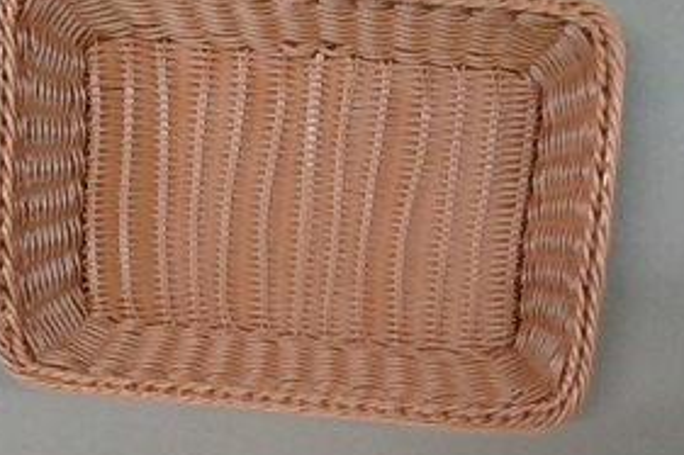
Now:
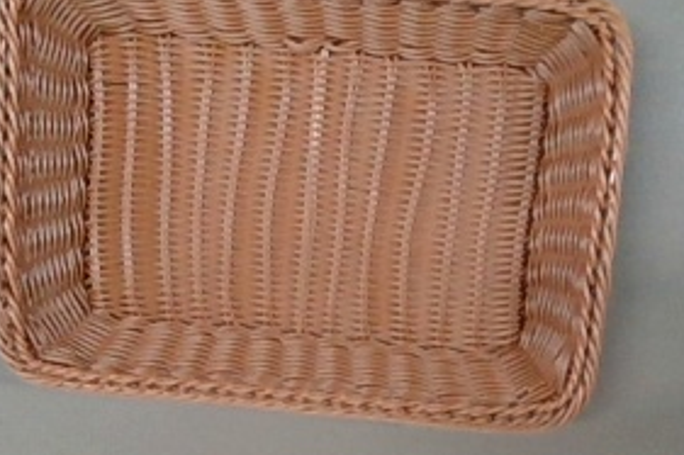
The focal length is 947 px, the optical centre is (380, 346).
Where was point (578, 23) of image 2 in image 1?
[570, 26]
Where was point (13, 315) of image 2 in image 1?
[11, 318]
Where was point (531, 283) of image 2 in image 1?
[526, 285]
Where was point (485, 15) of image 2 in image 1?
[478, 19]
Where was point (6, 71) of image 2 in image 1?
[3, 76]
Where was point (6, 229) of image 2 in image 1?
[4, 234]
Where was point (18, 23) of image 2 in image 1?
[15, 28]
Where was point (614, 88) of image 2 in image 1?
[607, 91]
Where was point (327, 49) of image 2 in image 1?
[322, 54]
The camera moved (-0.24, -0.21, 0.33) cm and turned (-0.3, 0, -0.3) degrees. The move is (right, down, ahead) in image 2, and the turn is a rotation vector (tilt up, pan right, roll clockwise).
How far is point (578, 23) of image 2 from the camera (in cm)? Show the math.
Same point in image 1: (570, 26)
Lens distortion: small
With the camera's turn undone = (570, 26) rotated by (0.3, 0, 0.3) degrees = (572, 21)
Disparity in x = 572 - 578 = -6 px, too small to triangulate
Depth: about 50.7 cm
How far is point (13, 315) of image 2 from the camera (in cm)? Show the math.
Same point in image 1: (11, 318)
Lens distortion: small
With the camera's turn undone = (11, 318) rotated by (0.3, 0, 0.3) degrees = (11, 311)
Disparity in y = 311 - 315 = -4 px, too small to triangulate
Depth: about 53.0 cm
